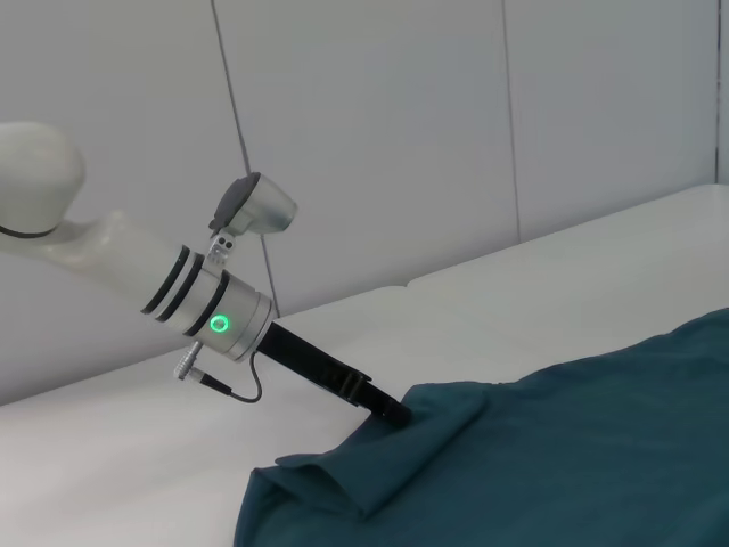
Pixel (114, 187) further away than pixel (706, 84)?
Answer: No
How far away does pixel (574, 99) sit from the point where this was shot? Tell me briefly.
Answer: Roughly 101.3 centimetres from the viewpoint.
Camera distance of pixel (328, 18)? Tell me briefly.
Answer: Roughly 80.6 centimetres from the viewpoint.
